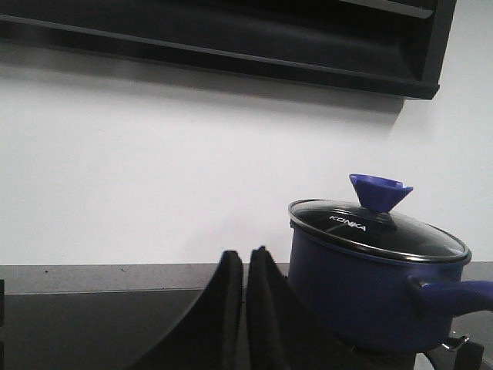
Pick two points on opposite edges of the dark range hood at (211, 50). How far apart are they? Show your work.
Actual span ≈ 51.9 cm
Edges: (80, 50), (445, 50)
Apparent span = 445 − 80 = 365 px
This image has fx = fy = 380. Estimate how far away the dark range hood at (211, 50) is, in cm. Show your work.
Distance from the camera = focal length × actual span ÷ apparent span = 380 × 51.9 ÷ 365 = 54.0 cm
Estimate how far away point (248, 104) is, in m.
0.59
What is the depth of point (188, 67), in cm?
51.4
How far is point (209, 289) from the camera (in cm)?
8.8
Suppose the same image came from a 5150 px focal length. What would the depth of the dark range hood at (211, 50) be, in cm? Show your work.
Distance from the camera = focal length × actual span ÷ apparent span = 5150 × 51.9 ÷ 365 = 732.3 cm
